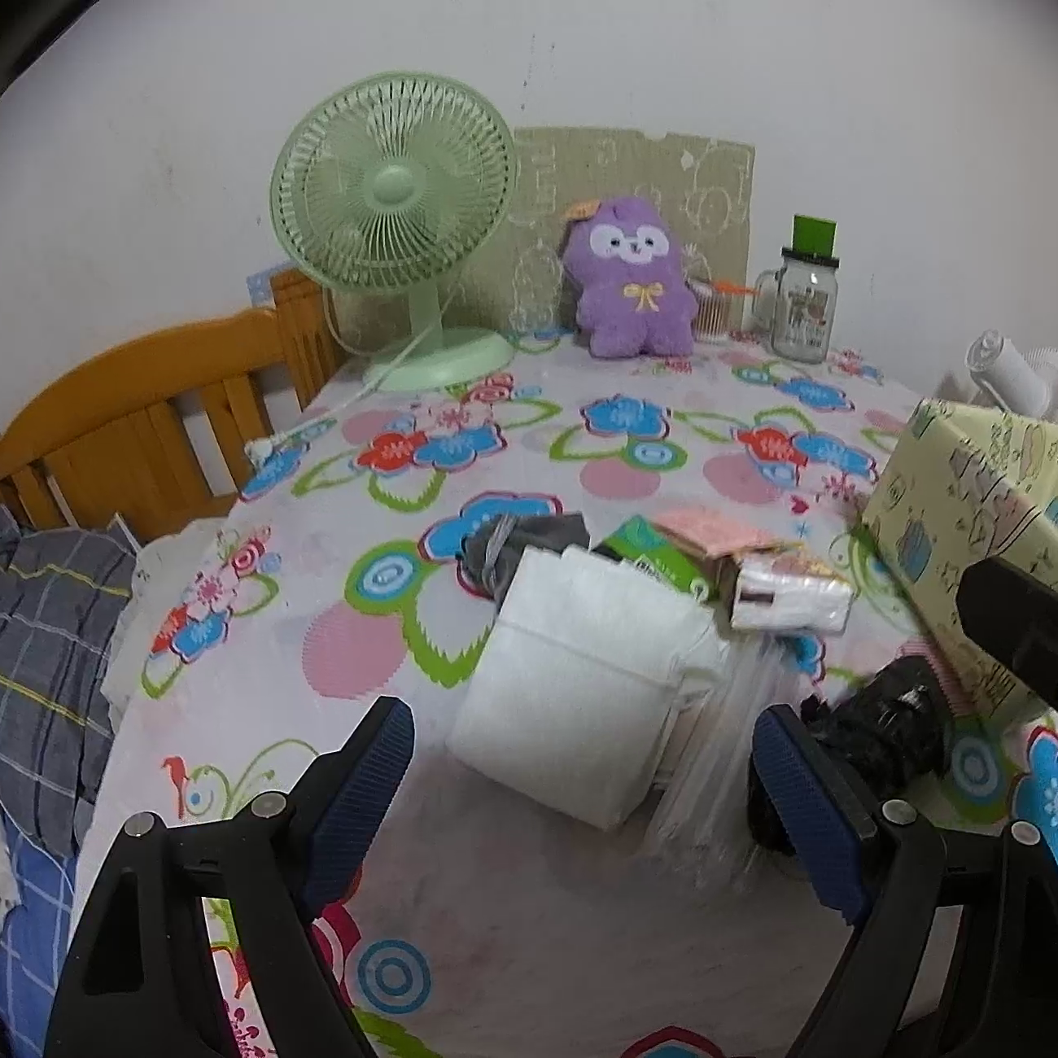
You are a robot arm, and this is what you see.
Ignoring how they appear in the image, which is smaller: the purple plush toy or the white cloth near <572, 703>?
The white cloth.
On the screen, to get to the white cloth near <572, 703>, which vertical direction does the green packet need to take?
Down.
Assuming the white cloth near <572, 703> stays put, should the purple plush toy be carried down or up in the picture to reach it?
Down.
With the white cloth near <572, 703> as the destination, does the purple plush toy travel closer to the camera or farther from the camera?
Closer.
To end up at the green packet, does the purple plush toy have to move farther from the camera or closer to it?
Closer.
